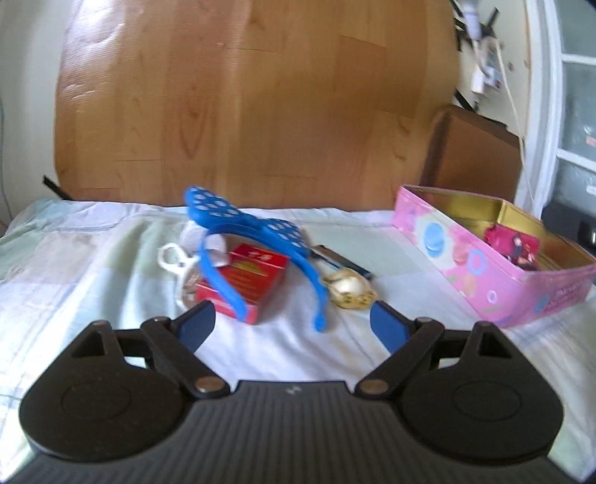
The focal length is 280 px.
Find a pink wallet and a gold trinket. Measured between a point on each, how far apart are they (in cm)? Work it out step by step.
Pink wallet: at (512, 244), depth ≈ 33.5 cm
Gold trinket: at (348, 289), depth ≈ 24.0 cm
Gap across the image ≈ 30.1 cm
Depth gap = 33.5 − 24.0 = 9.5 cm
Total distance = √(gap across the image² + depth gap²) = √(30.1² + 9.5²) = 31.6 cm
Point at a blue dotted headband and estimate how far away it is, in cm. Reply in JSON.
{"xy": [257, 238], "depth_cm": 30.0}
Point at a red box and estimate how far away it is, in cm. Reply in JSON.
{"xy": [242, 281], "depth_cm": 23.4}
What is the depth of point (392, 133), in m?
0.462
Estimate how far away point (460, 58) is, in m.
0.405
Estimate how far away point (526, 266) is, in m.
0.301
